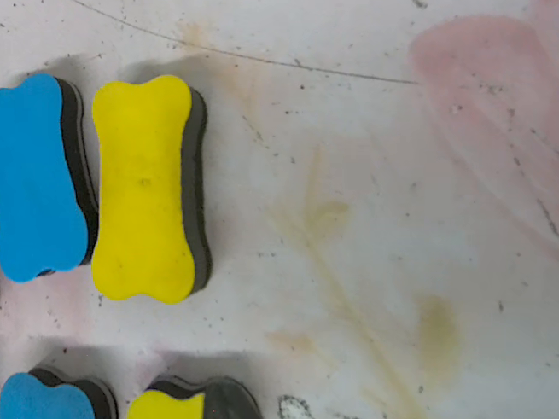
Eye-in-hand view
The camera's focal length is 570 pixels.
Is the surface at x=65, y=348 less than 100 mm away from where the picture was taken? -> No
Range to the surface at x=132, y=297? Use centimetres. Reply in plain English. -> From the viewpoint of this photo, the surface at x=132, y=297 is 21.5 cm away.
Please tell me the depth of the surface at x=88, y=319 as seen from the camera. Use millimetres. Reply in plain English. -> Measured from the camera, the surface at x=88, y=319 is 217 mm away.
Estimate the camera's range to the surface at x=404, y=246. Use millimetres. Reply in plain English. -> The depth of the surface at x=404, y=246 is 205 mm.
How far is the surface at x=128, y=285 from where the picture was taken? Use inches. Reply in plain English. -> Seen from the camera, the surface at x=128, y=285 lies at a depth of 7.7 in.
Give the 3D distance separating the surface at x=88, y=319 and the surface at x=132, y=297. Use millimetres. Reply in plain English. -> Taking depth into account, the surface at x=88, y=319 and the surface at x=132, y=297 are 20 mm apart.
